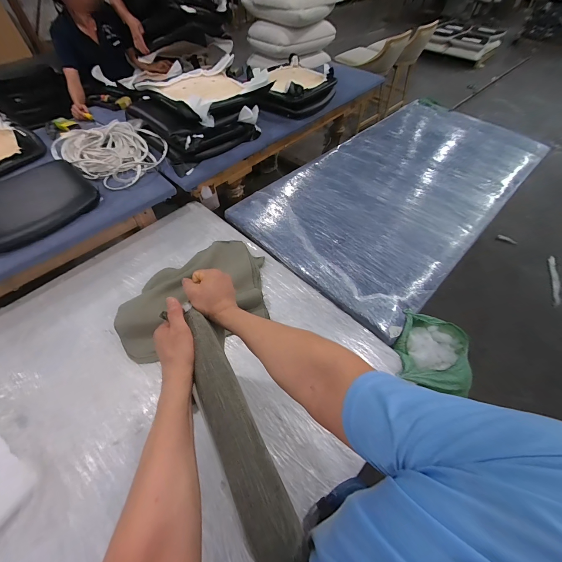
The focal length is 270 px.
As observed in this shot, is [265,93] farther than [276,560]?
Yes

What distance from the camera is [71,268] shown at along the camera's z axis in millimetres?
1068

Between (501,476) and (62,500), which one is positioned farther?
(62,500)

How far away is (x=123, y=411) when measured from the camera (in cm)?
76.7

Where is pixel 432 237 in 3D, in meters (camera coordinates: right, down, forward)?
(0.639, -0.187, 1.141)

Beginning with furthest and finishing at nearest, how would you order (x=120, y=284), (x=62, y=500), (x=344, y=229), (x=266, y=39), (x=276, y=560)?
(x=266, y=39) → (x=344, y=229) → (x=120, y=284) → (x=62, y=500) → (x=276, y=560)

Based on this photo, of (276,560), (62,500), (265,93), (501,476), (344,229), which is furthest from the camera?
(265,93)

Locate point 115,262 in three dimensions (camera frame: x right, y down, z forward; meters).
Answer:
(-0.671, -0.076, 1.067)

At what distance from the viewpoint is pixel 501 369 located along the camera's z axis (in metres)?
1.43

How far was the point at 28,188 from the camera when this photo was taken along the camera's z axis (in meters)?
1.09

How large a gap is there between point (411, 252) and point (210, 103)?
42.71 inches

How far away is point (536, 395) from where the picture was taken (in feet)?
4.46

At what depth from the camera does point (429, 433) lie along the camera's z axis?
230 mm

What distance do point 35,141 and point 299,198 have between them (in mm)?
1320

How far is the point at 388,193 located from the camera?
1.34 m

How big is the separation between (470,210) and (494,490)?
4.473 ft

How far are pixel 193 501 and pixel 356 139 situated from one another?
6.339 feet

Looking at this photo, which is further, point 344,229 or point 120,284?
point 344,229

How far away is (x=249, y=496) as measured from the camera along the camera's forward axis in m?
0.33

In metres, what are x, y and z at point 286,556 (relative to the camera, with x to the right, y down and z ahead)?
(0.005, 0.299, 0.299)

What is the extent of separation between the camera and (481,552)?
160 mm

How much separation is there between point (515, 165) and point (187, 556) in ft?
6.94

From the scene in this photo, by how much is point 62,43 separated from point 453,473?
2.50 meters
